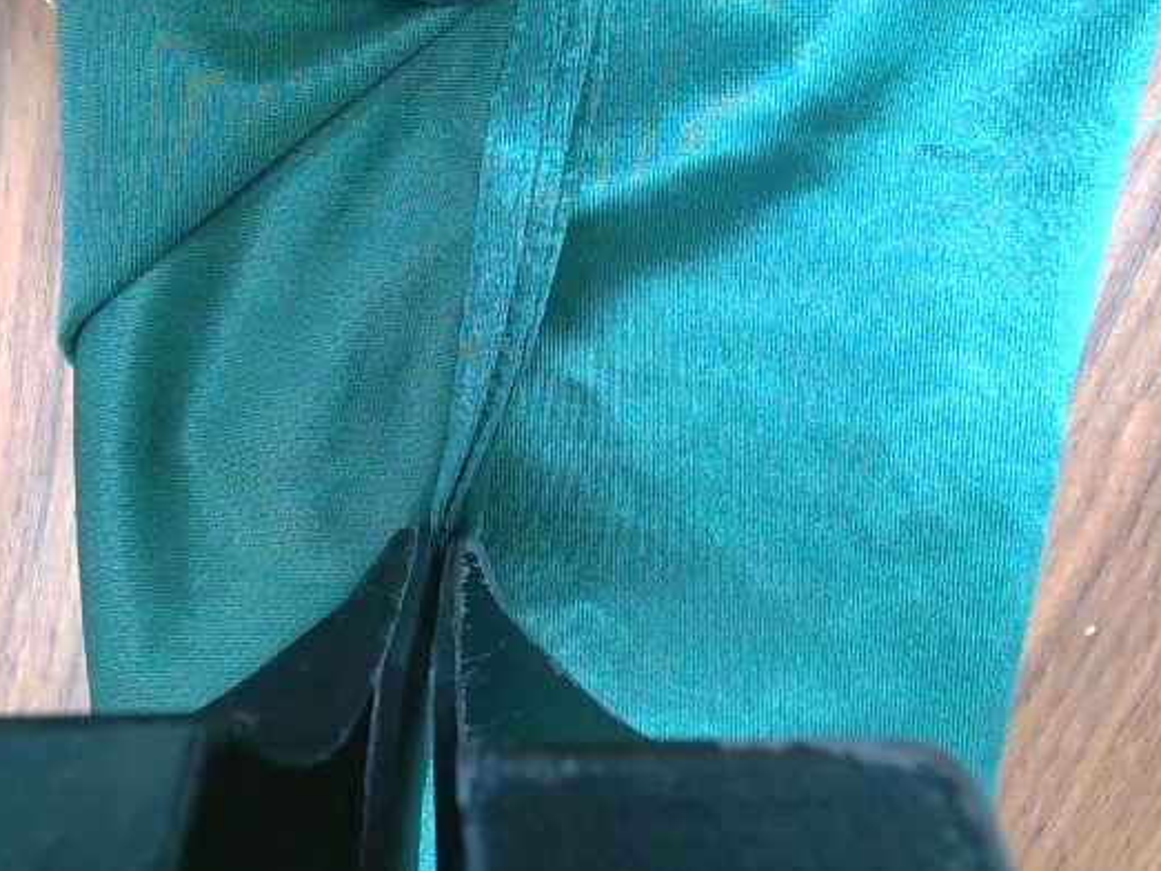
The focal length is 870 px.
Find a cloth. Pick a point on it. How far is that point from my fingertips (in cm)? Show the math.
Where the fingertips would meet: pixel (439, 555), depth ≈ 14.8 cm
Cloth: pixel (667, 269), depth ≈ 13.6 cm
Ahead = object depth − fingertip depth = 13.6 − 14.8 = -1.2 cm
Right of the fingertips ≈ 3.6 cm
Down from the fingertips ≈ -4.7 cm
Total distance = √(ahead² + right² + down²) = √((-1.2)² + 3.6² + (-4.7)²) = 6.0 cm
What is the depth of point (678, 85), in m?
0.13
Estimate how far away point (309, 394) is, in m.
0.14
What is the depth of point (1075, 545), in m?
0.14
